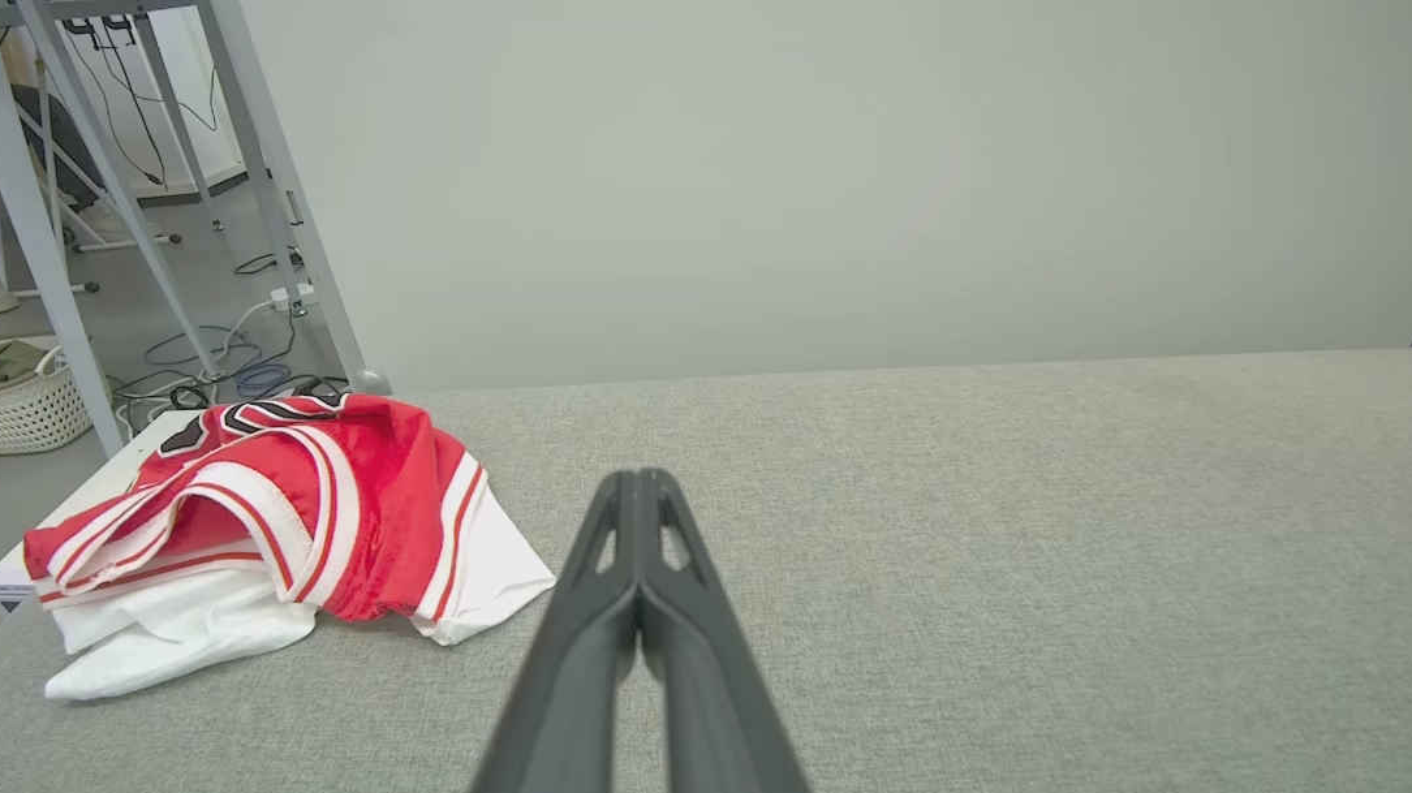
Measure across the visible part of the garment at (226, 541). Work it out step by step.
Real size ≈ 22.2 cm
Endpoints: (25, 572), (496, 500)
Size in the image = √((496 − 25)² + (572 − 500)²) = 476 px
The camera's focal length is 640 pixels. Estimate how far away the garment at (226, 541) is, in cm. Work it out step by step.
Distance = focal length × real size / size in the image = 640 × 22.2 / 476 = 29.8 cm
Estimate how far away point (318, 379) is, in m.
1.17
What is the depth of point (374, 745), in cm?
24.5
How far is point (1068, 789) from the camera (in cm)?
20.8
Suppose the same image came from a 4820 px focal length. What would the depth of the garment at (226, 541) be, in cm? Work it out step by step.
Distance = focal length × real size / size in the image = 4820 × 22.2 / 476 = 224.8 cm
